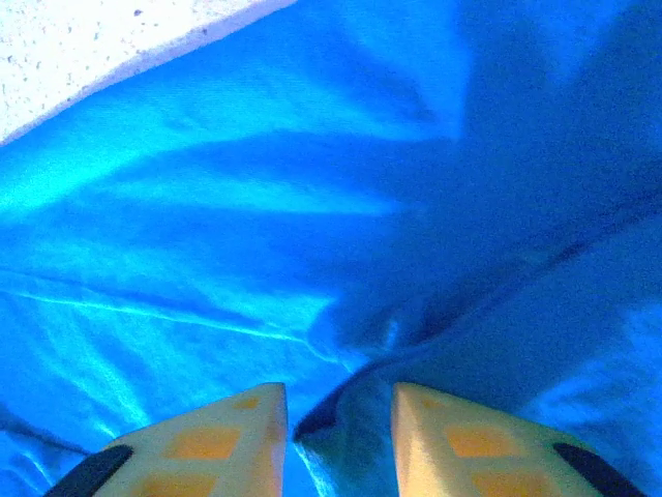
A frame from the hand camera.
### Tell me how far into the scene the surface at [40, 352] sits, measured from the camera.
Approx. 23.9 cm

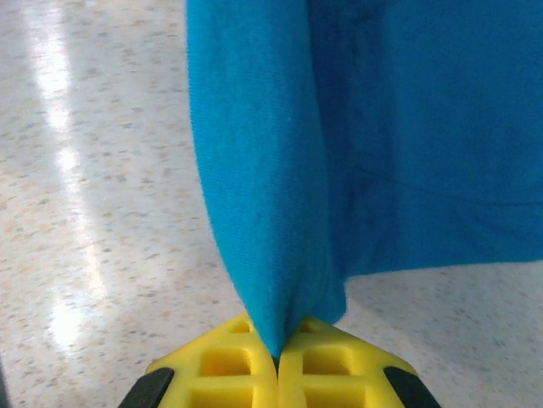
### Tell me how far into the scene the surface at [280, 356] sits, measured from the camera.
Approx. 6.7 cm

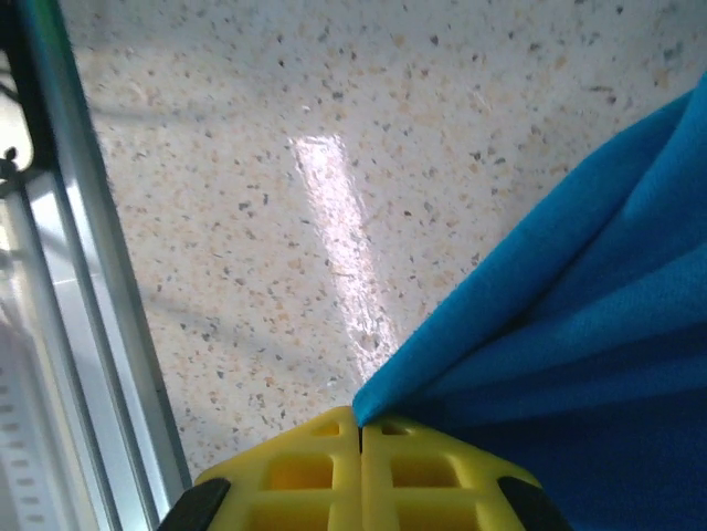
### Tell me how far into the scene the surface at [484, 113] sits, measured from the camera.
Approx. 12.7 cm

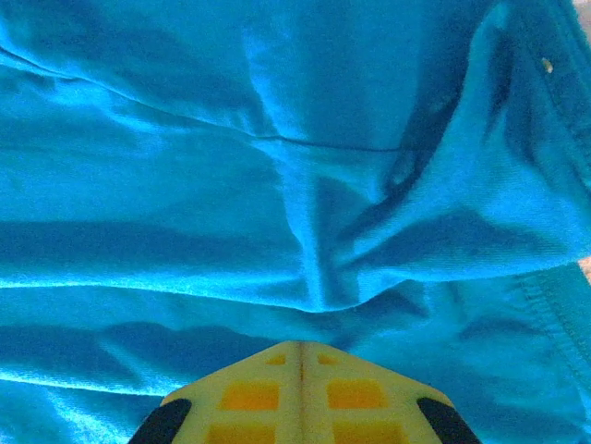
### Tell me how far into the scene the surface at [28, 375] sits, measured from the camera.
Approx. 14.7 cm

